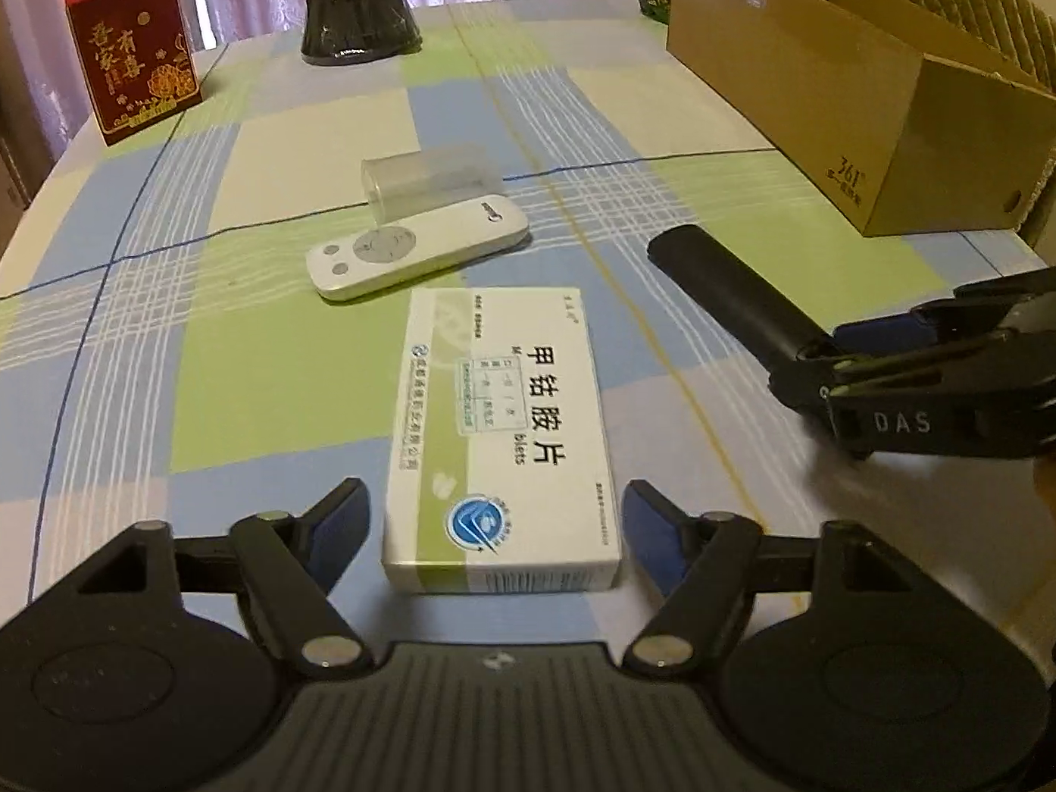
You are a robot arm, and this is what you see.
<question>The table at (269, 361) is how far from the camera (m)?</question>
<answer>About 0.241 m.</answer>
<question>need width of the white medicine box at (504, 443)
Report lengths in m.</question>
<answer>About 0.070 m.</answer>
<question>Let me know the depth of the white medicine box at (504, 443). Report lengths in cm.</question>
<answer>About 18.1 cm.</answer>
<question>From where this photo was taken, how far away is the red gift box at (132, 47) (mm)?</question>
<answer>About 370 mm.</answer>
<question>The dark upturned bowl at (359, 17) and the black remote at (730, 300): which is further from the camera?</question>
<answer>The dark upturned bowl.</answer>
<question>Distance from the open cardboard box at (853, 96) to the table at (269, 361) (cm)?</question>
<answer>About 36.5 cm.</answer>
